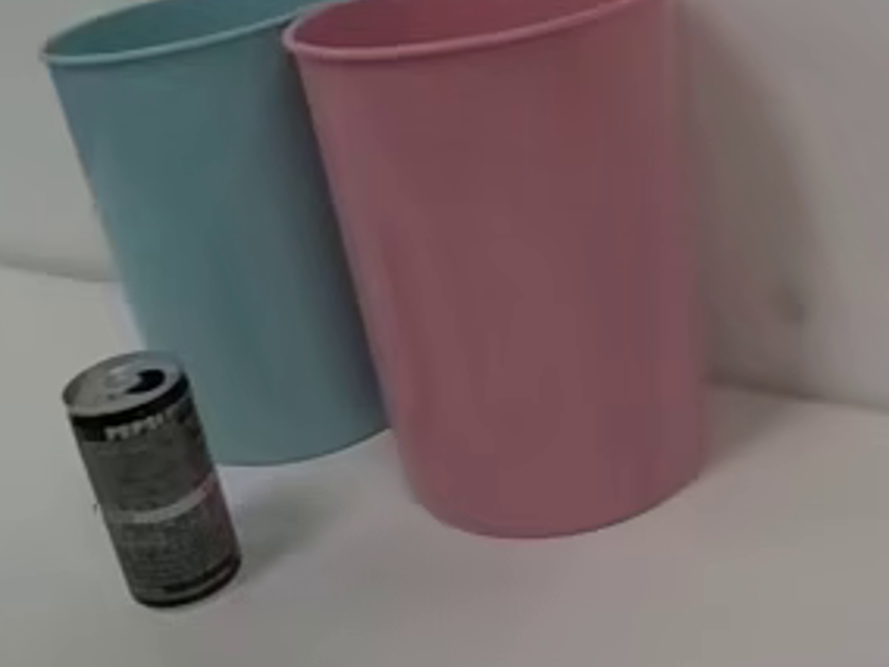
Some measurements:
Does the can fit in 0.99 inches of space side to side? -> no
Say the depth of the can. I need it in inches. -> 20.2
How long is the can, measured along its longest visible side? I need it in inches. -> 4.4
